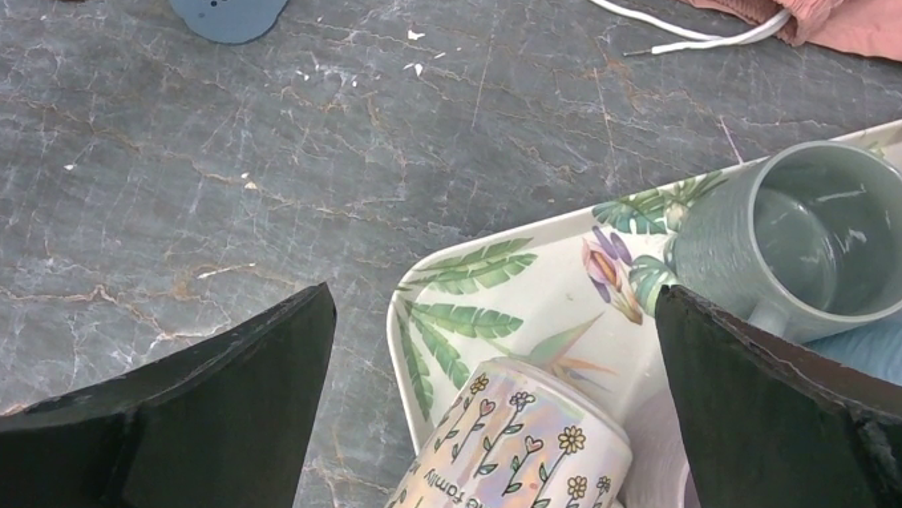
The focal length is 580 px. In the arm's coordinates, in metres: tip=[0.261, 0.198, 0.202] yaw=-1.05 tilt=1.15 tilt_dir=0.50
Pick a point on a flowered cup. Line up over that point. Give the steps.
Flowered cup: at (516, 475)
Going straight down, the gripper lands at: (477, 345)
Error right in the image: about 0.015 m
Error up in the image: about -0.057 m
Image right, in the arm's axes = (cos(yaw), sin(yaw)) = (cos(-1.05), sin(-1.05)) = (0.498, -0.867)
Image up, in the arm's axes = (-sin(yaw), cos(yaw)) = (0.867, 0.498)
Move = error right * image right + error up * image up = 0.015 * (0.498, -0.867) + (-0.057) * (0.867, 0.498) = (-0.042, -0.041) m
New position = tip + move = (0.261, 0.198) + (-0.042, -0.041) = (0.219, 0.157) m
Length of the move = sqrt((-0.042)^2 + (-0.041)^2) = 0.059 m
Lined up to begin with (within 0.02 m)? 0.059 >= 0.02, so no
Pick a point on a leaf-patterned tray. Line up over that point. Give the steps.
Leaf-patterned tray: at (538, 293)
Going straight down, the gripper lands at: (477, 345)
Error right in the image: about 0.036 m
Error up in the image: about 0.030 m
Image right, in the arm's axes = (cos(yaw), sin(yaw)) = (cos(-1.05), sin(-1.05)) = (0.498, -0.867)
Image up, in the arm's axes = (-sin(yaw), cos(yaw)) = (0.867, 0.498)
Move = error right * image right + error up * image up = 0.036 * (0.498, -0.867) + 0.030 * (0.867, 0.498) = (0.044, -0.016) m
New position = tip + move = (0.261, 0.198) + (0.044, -0.016) = (0.305, 0.182) m
Length of the move = sqrt(0.044^2 + (-0.016)^2) = 0.047 m
Lined up to begin with (within 0.02 m)? 0.047 >= 0.02, so no
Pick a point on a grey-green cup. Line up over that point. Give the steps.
Grey-green cup: at (805, 240)
Going straight down, the gripper lands at: (477, 345)
Error right in the image: about 0.195 m
Error up in the image: about 0.062 m
Image right, in the arm's axes = (cos(yaw), sin(yaw)) = (cos(-1.05), sin(-1.05)) = (0.498, -0.867)
Image up, in the arm's axes = (-sin(yaw), cos(yaw)) = (0.867, 0.498)
Move = error right * image right + error up * image up = 0.195 * (0.498, -0.867) + 0.062 * (0.867, 0.498) = (0.151, -0.138) m
New position = tip + move = (0.261, 0.198) + (0.151, -0.138) = (0.412, 0.060) m
Length of the move = sqrt(0.151^2 + (-0.138)^2) = 0.205 m
Lined up to begin with (within 0.02 m)? 0.205 >= 0.02, so no
